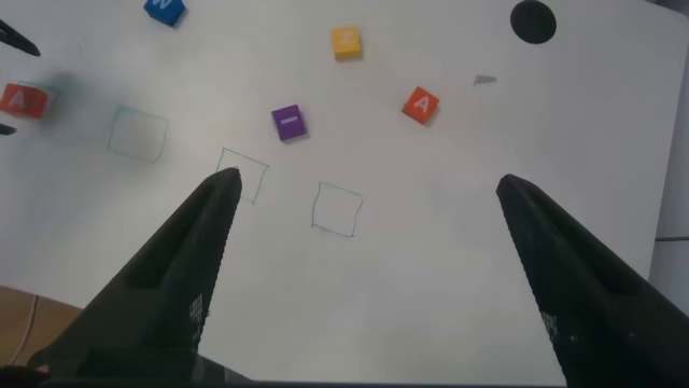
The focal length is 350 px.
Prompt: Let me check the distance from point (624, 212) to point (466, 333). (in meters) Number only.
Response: 0.237

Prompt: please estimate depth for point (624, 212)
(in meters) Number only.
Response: 0.403

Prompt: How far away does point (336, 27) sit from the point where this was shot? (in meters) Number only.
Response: 0.408

